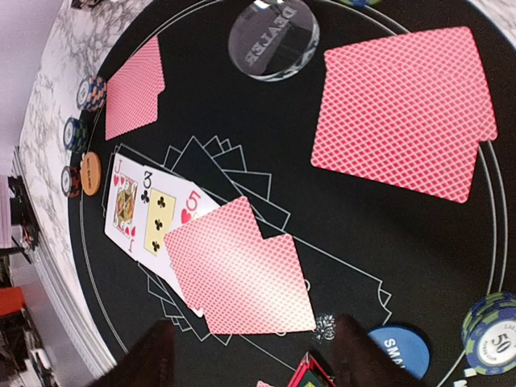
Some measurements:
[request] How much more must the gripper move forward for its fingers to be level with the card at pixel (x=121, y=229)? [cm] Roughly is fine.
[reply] 15 cm.
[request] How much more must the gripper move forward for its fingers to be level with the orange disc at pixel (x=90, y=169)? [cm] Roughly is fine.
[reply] 20 cm.
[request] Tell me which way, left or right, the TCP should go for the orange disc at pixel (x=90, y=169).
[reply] Left.
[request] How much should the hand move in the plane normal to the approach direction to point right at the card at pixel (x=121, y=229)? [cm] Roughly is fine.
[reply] 13 cm to the left and 6 cm down.
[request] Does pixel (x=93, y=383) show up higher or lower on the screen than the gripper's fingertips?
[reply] Lower.
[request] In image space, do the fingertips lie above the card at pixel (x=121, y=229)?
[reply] No.
